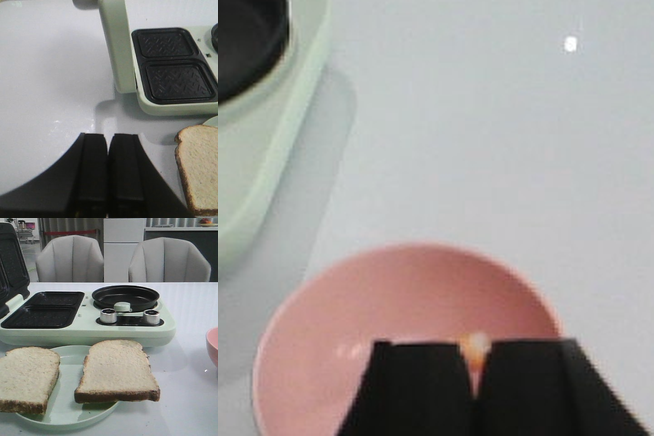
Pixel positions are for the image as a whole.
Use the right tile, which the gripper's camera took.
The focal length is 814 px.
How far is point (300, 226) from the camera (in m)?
0.478
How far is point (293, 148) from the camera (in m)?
0.522
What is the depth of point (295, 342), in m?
0.370
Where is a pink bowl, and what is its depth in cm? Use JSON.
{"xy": [324, 360], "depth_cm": 38.4}
